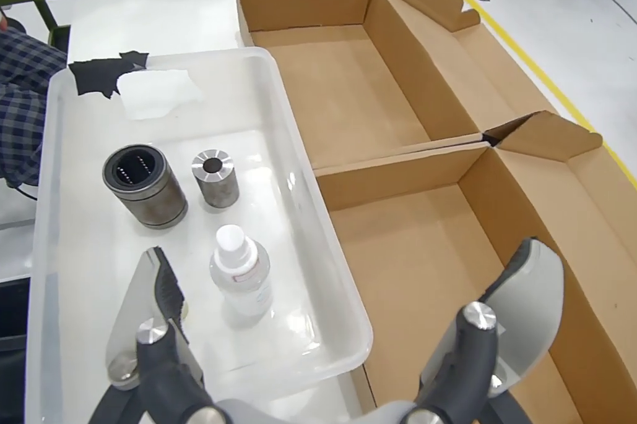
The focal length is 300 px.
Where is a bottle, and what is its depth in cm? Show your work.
Position in the image: (238, 264)
Edges: (210, 273), (269, 268)
Span in the image = sqrt((269 - 210)**2 + (273 - 268)**2) = 59 px
Real span ~ 3.6 cm
Distance = focal length * real span / span in the image = 300 * 3.6 / 59 = 18.3 cm
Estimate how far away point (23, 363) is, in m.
0.48
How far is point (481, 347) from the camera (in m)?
0.08
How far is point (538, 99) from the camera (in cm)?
47.5
